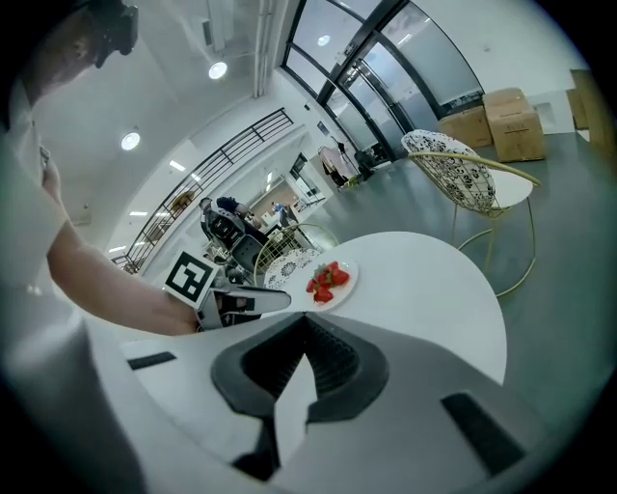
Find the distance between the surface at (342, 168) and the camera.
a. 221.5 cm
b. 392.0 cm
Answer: b. 392.0 cm
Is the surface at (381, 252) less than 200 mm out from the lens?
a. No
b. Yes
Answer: a. No
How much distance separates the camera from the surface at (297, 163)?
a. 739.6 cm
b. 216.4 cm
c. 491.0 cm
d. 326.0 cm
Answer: c. 491.0 cm
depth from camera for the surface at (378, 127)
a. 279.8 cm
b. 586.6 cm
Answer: a. 279.8 cm
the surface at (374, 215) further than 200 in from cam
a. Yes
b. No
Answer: b. No
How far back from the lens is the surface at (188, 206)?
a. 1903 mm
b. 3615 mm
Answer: b. 3615 mm
